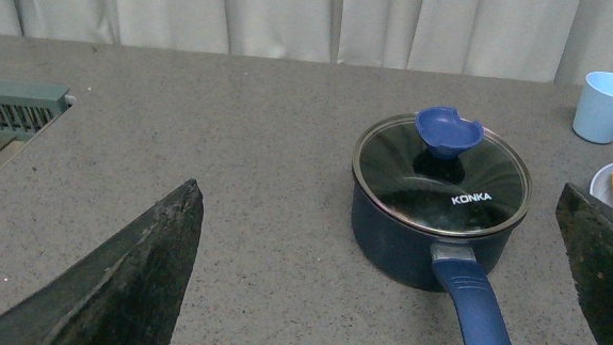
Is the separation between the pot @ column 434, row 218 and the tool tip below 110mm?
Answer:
No
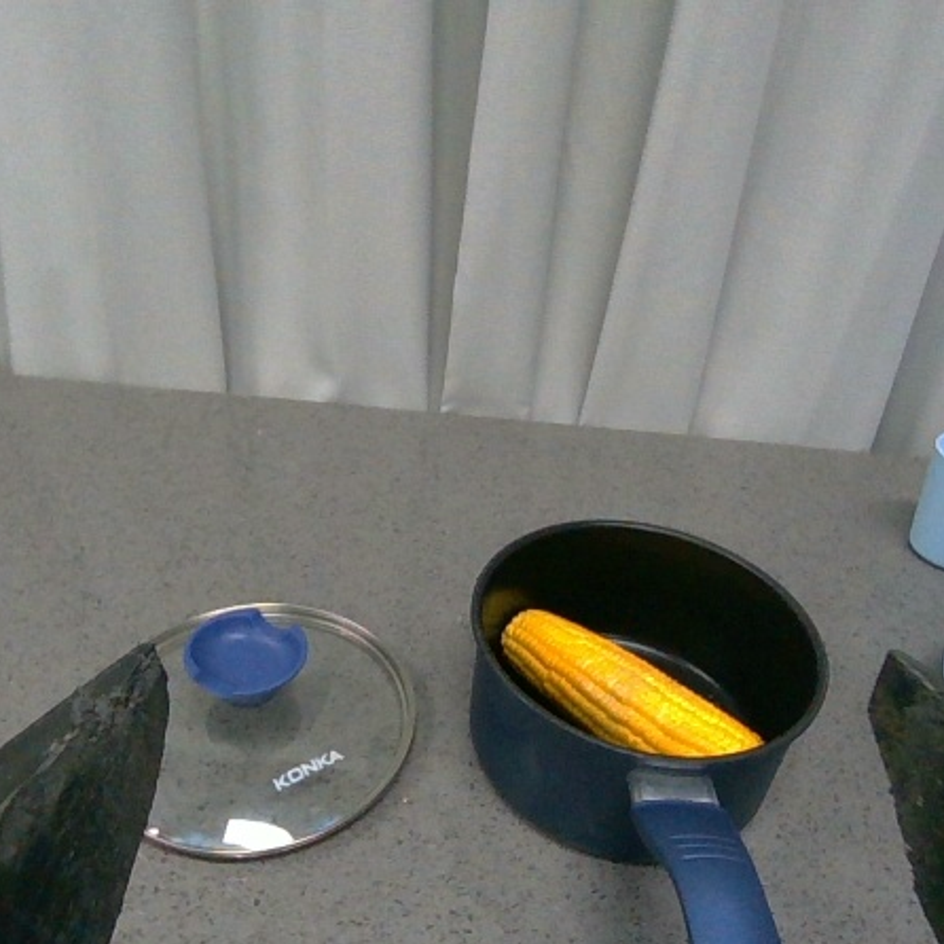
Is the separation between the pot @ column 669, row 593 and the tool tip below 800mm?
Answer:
Yes
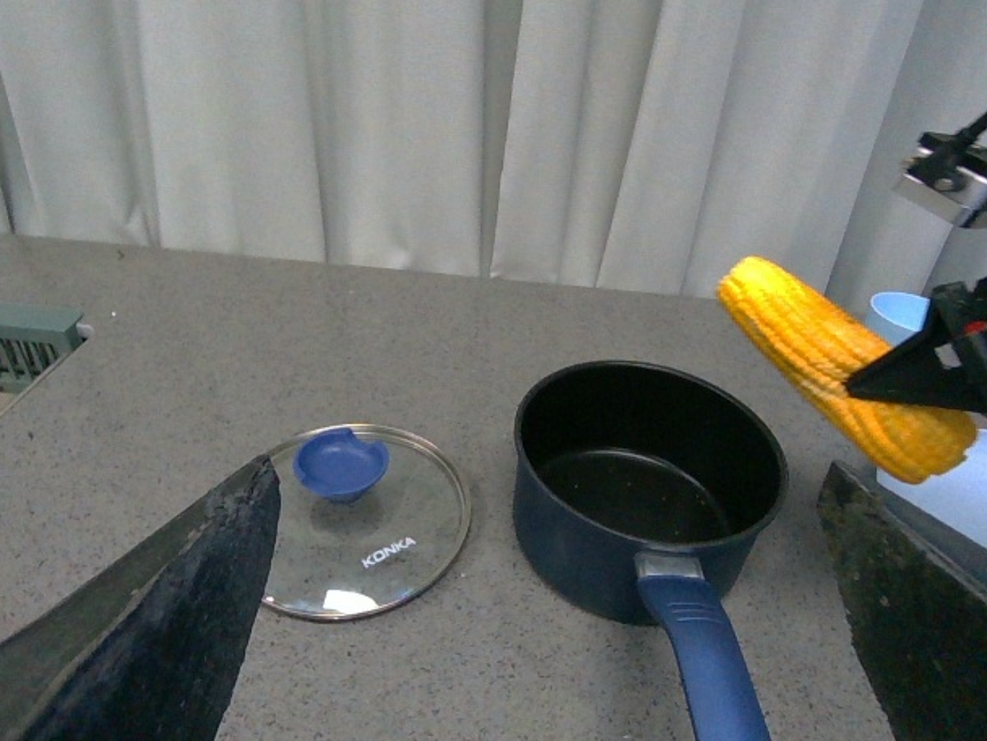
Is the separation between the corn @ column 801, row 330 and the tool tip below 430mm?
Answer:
Yes
